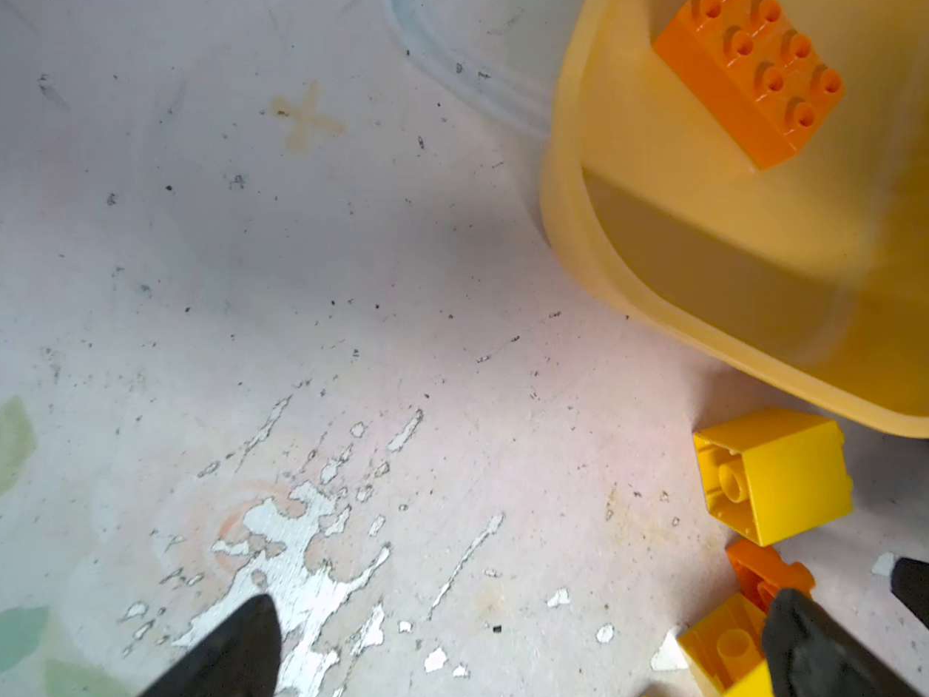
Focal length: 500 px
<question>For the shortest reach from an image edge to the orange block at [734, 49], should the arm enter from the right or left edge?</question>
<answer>right</answer>
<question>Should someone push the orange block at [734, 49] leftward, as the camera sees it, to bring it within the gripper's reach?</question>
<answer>yes</answer>
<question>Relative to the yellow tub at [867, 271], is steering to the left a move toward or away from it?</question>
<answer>away from</answer>
